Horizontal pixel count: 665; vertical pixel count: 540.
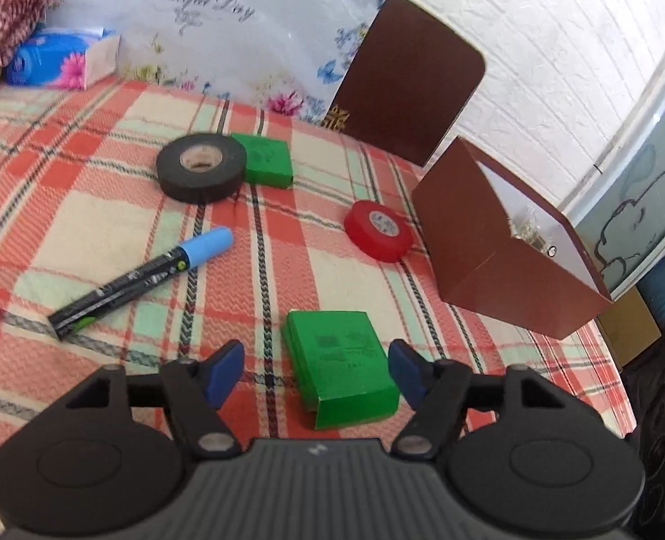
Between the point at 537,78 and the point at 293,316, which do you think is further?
the point at 537,78

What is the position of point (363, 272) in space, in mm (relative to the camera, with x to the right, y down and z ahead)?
(27, 2, 291)

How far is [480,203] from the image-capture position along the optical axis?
0.305 meters

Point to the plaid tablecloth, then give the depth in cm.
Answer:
(99, 193), 20.2 cm

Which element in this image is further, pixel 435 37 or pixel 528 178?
pixel 528 178

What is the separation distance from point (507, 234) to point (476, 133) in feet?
1.268

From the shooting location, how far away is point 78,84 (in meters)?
0.257

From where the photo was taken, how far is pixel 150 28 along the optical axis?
0.302m

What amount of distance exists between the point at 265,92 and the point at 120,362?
40.5 cm

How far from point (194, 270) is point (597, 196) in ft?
3.145

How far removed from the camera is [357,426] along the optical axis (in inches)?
7.37

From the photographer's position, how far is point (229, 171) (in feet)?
0.800

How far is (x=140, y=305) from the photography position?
17.0 centimetres

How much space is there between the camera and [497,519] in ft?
0.125

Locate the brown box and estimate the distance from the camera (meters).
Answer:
(495, 247), 0.272 meters

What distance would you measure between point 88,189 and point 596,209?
1112 millimetres

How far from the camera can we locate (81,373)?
126 millimetres

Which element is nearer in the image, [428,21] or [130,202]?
[130,202]

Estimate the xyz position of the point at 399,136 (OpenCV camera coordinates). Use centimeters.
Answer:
(11.2, -21.7, 51.1)
